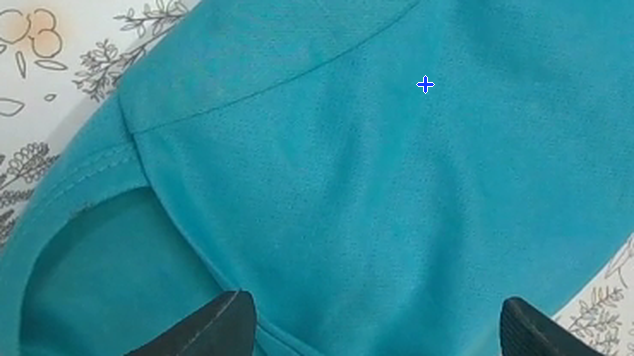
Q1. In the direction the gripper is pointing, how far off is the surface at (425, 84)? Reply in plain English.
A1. Something like 9.5 cm.

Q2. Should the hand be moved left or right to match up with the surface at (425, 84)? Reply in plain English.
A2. Right, I think.

